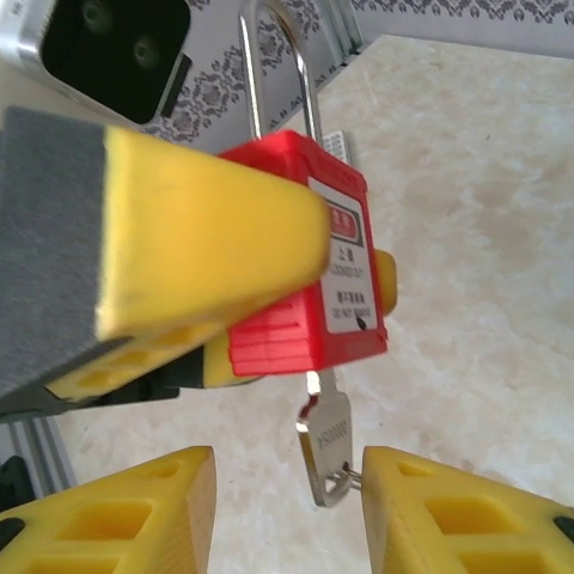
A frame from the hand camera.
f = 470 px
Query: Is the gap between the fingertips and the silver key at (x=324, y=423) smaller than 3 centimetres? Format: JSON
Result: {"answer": true}
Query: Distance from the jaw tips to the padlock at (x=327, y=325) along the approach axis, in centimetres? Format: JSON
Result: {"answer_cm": 0.6}
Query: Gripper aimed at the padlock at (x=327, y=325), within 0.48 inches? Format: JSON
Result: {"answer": false}
